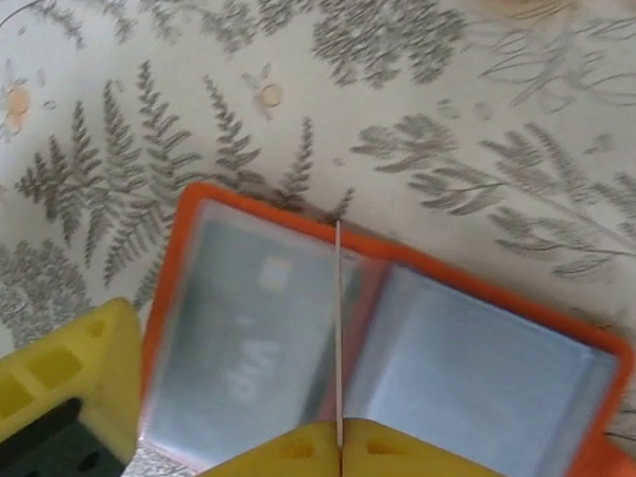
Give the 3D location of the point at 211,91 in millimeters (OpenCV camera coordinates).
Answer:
(-38, -53, 205)

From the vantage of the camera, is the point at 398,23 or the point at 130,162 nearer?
the point at 398,23

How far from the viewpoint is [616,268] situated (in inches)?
6.18

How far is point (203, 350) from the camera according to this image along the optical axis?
0.20m

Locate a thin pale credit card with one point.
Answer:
(338, 323)

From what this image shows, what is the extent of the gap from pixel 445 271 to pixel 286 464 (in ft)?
0.37

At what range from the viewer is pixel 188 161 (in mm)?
213

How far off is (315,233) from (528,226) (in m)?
0.07

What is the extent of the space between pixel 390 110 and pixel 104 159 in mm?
121

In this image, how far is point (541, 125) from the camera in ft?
0.53

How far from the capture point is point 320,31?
7.28 inches

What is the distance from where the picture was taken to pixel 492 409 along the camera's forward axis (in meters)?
0.17

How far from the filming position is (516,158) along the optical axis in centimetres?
16.4

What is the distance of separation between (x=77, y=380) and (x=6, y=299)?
0.16 meters

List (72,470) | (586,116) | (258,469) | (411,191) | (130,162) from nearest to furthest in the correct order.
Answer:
(258,469), (72,470), (586,116), (411,191), (130,162)

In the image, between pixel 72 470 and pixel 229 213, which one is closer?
pixel 72 470

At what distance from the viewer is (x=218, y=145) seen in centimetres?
20.7

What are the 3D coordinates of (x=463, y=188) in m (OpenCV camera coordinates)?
(0.045, -0.015, 0.172)
